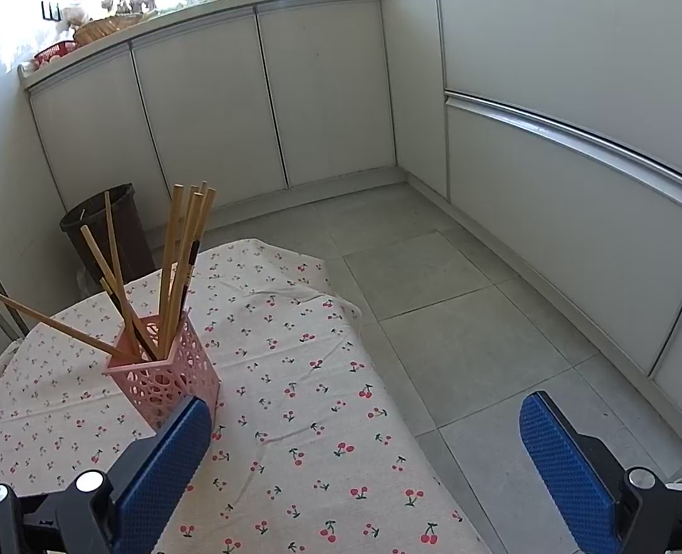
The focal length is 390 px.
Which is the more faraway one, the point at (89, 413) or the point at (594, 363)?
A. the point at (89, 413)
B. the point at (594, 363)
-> B. the point at (594, 363)
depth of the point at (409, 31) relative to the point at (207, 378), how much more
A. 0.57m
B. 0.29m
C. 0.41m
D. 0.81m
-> A. 0.57m
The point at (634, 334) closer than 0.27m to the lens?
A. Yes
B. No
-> B. No
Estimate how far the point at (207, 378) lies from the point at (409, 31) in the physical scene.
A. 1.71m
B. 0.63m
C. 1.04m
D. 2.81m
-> C. 1.04m
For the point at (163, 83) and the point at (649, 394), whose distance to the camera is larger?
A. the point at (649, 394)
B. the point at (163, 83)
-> B. the point at (163, 83)
